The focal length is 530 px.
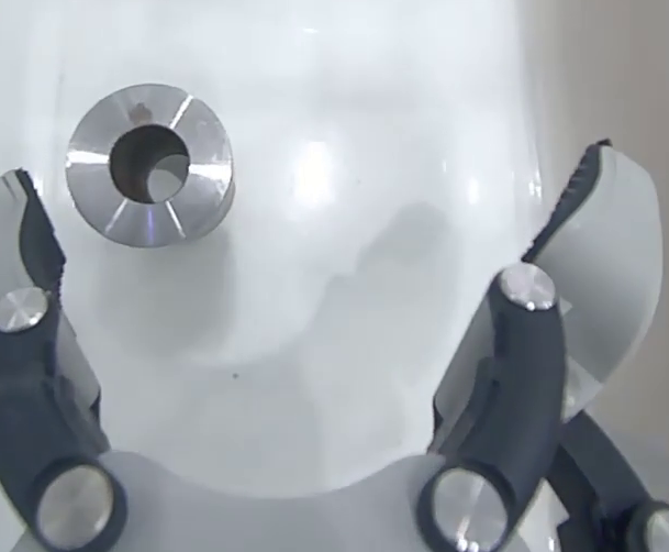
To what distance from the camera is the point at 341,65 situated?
169 millimetres

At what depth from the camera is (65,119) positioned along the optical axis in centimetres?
15.7

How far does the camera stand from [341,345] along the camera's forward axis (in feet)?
0.583

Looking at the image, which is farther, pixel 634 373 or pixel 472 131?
pixel 472 131

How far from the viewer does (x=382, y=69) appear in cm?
17.1

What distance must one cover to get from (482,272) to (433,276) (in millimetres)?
17

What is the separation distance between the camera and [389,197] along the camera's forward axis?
175 mm

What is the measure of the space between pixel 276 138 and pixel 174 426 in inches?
3.73

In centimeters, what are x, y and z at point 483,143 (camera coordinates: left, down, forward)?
(-5.0, -4.4, 17.9)

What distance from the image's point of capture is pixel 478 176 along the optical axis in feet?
0.589

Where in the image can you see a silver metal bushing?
(148,177)

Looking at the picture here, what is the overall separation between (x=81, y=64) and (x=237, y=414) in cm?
12.2

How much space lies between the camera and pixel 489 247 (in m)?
0.182

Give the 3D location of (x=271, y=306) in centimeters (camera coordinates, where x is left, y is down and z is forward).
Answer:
(2.2, 1.0, 17.3)

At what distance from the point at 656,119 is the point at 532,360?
0.091 metres

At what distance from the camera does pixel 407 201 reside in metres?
0.176
